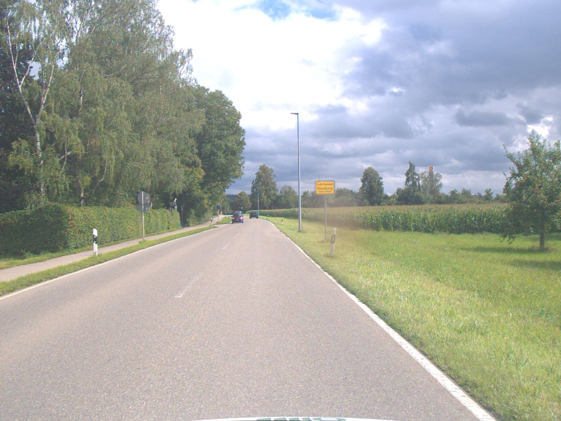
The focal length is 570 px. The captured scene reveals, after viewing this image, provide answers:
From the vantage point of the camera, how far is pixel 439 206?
5326 cm

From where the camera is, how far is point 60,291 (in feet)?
35.4

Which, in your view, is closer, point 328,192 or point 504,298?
point 504,298

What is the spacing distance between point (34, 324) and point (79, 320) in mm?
587

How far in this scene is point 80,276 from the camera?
44.0ft

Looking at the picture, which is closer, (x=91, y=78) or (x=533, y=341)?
(x=533, y=341)

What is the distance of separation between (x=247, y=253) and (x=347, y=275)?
7.61m

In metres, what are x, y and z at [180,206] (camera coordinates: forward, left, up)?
(79.21, 14.11, 0.48)

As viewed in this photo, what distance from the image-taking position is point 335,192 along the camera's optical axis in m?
27.7

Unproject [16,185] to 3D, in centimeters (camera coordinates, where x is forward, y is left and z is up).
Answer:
(3493, 1640, 148)

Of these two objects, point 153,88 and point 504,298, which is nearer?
point 504,298

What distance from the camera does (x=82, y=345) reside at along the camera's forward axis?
21.4ft

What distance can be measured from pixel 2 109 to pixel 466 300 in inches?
1432

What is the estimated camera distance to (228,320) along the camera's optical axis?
7.71 metres

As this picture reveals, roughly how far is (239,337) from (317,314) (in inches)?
77.7

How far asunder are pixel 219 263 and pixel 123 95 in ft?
99.4

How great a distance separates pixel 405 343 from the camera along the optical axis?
6649mm

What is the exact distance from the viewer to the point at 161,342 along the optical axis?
21.4 feet

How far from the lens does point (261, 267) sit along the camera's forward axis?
14880 mm

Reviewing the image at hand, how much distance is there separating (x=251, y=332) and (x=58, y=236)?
26.2 metres

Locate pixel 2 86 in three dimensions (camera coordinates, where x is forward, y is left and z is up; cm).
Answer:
(3372, 1669, 713)

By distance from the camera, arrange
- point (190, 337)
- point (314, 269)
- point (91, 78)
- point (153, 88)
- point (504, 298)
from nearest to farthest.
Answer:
point (190, 337) → point (504, 298) → point (314, 269) → point (91, 78) → point (153, 88)

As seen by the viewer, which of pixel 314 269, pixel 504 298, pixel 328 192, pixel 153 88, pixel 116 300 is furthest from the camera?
pixel 153 88
